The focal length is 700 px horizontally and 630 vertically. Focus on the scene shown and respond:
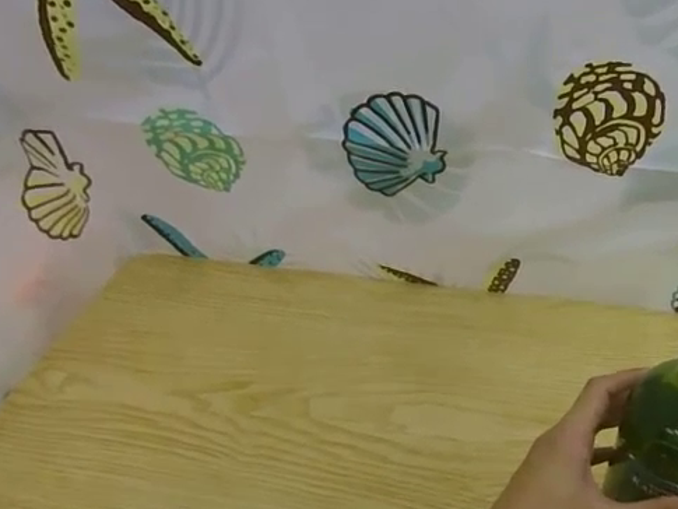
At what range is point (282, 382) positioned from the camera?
0.632m

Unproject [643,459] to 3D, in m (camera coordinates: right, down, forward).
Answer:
(0.157, 0.120, 0.339)

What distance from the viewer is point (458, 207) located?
611mm

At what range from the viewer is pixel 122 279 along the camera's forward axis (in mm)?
759

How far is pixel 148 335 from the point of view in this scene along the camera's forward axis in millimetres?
697

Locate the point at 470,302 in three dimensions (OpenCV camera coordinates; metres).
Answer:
(0.126, 0.051, 0.676)

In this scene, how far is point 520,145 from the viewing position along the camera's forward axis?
1.784 ft

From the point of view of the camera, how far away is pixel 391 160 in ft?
1.945

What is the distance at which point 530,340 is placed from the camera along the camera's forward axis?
0.632m

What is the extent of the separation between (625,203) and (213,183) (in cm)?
36.9

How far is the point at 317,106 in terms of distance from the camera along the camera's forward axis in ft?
1.919

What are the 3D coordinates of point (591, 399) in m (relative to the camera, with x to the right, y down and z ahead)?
(0.136, 0.088, 0.361)

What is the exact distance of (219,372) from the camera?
25.71 inches

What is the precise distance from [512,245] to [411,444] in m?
0.217
